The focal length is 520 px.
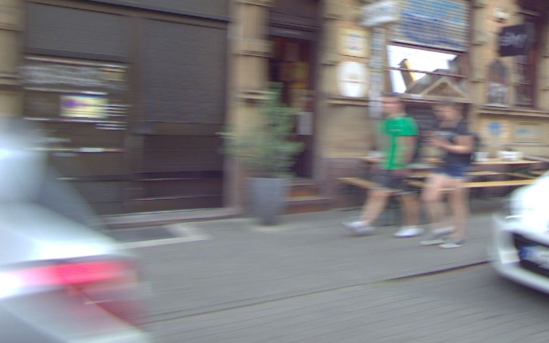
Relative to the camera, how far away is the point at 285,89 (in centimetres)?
874

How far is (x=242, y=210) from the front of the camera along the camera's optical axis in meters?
6.97

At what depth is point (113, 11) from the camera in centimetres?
638

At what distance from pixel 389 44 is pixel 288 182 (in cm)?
307

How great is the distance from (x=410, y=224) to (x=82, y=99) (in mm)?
4204

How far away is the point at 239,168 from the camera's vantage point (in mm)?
6953

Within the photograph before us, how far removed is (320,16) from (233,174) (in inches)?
105

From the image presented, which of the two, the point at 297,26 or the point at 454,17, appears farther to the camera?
the point at 454,17

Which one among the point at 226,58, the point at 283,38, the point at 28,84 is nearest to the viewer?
the point at 28,84

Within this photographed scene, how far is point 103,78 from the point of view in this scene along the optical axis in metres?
6.41

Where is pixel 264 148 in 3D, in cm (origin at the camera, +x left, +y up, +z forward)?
(12, 28, 655)

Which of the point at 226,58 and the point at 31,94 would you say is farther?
the point at 226,58

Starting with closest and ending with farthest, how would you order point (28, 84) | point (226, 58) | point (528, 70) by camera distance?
point (28, 84) → point (226, 58) → point (528, 70)

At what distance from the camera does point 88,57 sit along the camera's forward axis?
20.7 ft

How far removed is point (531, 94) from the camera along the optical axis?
34.4ft

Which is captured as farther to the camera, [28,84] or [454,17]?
[454,17]

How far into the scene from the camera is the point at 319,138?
7792 millimetres

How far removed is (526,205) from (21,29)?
5.59 meters

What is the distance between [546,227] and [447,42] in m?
5.84

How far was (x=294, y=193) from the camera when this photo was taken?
7579 mm

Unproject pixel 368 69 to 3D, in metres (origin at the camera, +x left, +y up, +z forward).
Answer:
(-1.51, 1.58, 8.08)

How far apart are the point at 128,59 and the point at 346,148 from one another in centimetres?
339

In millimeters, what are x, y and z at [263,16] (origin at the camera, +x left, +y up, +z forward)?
(154, 2132, 7331)
